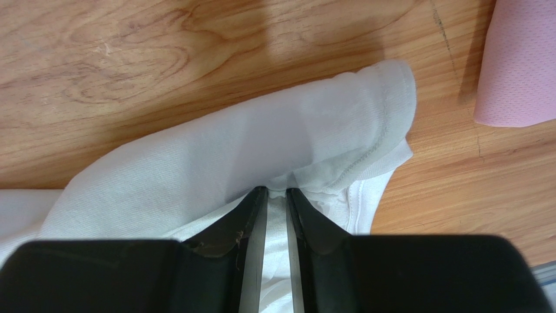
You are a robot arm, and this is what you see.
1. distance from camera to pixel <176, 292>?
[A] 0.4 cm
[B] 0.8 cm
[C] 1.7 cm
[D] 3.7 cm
D
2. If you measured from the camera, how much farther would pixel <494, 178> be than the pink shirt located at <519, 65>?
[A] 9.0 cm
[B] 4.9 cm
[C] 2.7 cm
A
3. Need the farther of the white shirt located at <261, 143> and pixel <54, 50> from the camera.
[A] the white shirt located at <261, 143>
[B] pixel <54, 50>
A
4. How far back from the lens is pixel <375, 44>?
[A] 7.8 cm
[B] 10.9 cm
B
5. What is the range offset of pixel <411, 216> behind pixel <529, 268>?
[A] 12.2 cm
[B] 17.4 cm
B
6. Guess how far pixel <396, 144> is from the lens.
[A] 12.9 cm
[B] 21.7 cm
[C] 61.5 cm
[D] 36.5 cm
A
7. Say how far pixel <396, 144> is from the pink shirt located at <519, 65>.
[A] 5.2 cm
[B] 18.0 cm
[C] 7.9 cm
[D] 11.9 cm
A
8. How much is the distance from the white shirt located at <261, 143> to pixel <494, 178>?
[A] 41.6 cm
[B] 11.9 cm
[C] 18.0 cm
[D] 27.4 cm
C
